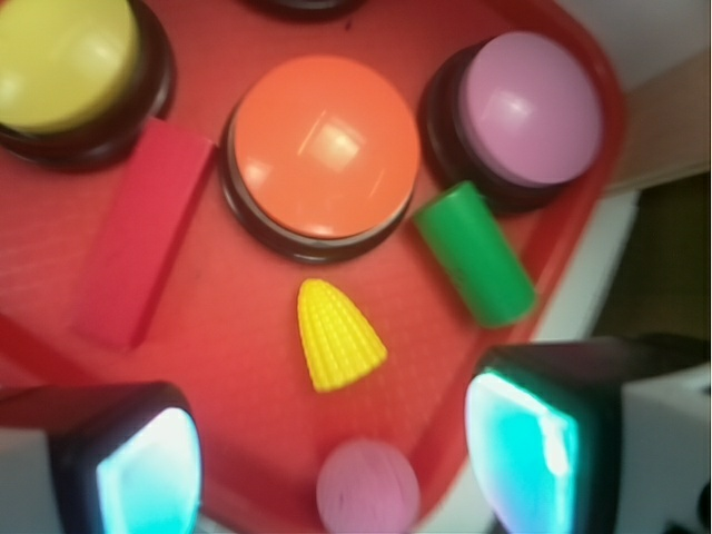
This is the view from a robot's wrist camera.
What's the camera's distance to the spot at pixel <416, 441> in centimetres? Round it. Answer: 18 cm
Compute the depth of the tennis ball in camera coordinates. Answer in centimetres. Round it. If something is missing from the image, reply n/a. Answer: n/a
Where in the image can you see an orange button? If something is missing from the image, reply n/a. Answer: <325, 148>
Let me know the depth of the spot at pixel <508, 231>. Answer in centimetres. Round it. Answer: 19 cm
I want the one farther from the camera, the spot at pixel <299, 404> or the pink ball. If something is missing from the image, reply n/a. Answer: the spot at pixel <299, 404>
